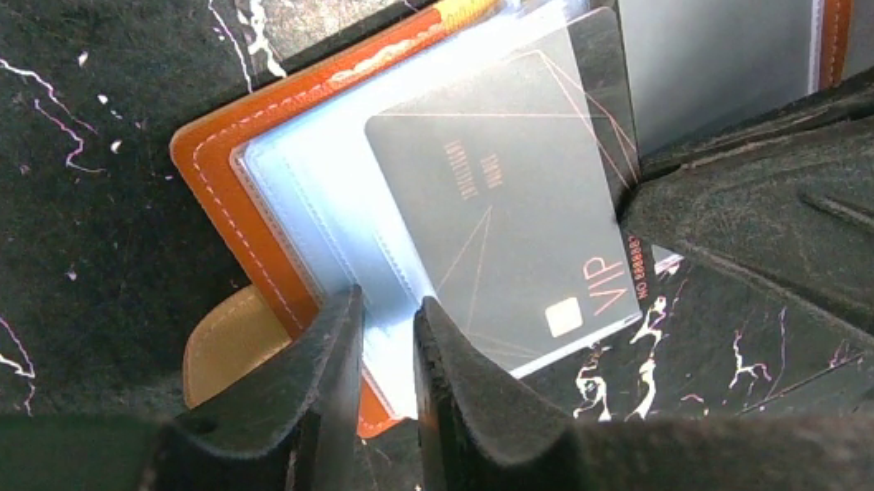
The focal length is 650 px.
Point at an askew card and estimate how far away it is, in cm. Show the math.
Pixel: (509, 164)
Edge pixels: (420, 256), (636, 157)
Span in pixels = sqrt((636 - 420)^2 + (256 - 157)^2) = 238 px
True span ≈ 5.6 cm
Distance from the camera = focal length * true span / span in pixels = 650 * 5.6 / 238 = 15.3 cm
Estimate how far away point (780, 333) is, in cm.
24.1
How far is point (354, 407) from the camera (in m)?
0.14
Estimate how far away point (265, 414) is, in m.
0.08
